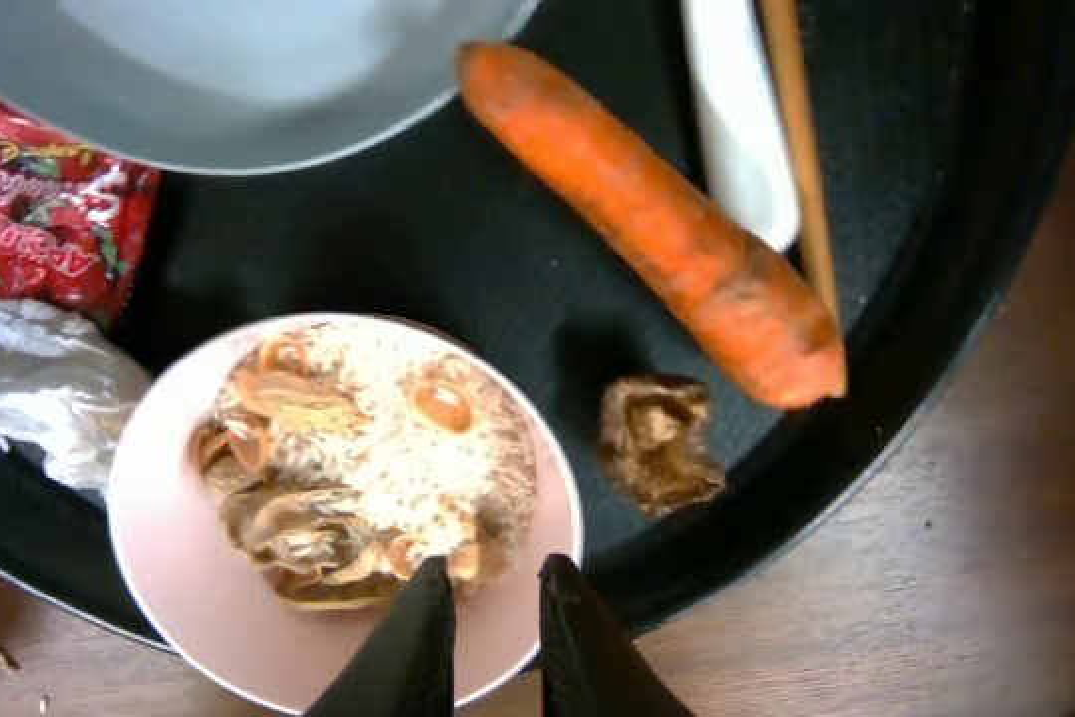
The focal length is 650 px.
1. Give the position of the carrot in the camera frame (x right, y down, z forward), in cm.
(3.8, -3.6, 15.5)
